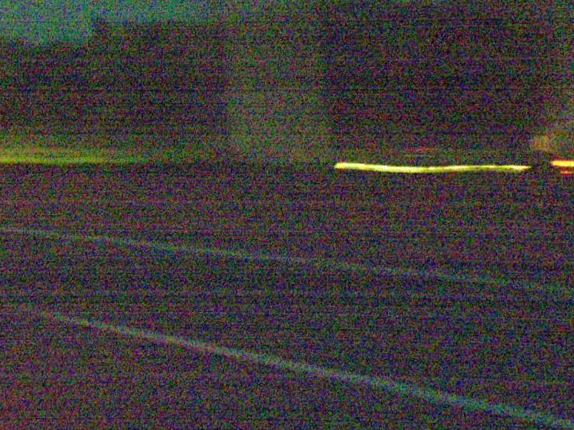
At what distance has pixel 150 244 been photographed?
10421 mm

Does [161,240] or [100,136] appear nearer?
[161,240]

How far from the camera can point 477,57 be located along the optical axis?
3358cm

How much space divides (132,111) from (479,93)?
2033 cm

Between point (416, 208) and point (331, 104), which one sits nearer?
point (416, 208)

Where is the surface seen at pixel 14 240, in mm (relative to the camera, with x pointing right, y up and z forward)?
(-3966, -397, 10845)

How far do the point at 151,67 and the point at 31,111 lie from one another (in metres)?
14.0

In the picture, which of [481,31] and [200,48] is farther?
[200,48]

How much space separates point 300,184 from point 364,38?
3369 centimetres

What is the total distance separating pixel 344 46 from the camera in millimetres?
43041

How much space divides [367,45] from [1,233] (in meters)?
33.5

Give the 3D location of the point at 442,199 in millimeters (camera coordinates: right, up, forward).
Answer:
(1810, 202, 9734)

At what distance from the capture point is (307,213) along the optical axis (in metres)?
10.7

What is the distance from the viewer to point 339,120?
38.1m

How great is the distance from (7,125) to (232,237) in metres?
45.0

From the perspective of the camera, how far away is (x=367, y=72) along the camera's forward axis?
42889mm

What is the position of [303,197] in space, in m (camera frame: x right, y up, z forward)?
(0.20, 0.24, 10.69)

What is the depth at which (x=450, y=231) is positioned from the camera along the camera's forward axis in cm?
963

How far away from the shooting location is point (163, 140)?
42083 millimetres

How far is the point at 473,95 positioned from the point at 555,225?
84.4 ft

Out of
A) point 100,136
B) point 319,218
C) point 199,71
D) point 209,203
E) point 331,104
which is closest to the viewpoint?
point 319,218

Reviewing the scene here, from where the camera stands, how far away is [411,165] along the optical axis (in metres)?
11.7

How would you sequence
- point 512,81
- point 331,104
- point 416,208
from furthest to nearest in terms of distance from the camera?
point 331,104, point 512,81, point 416,208
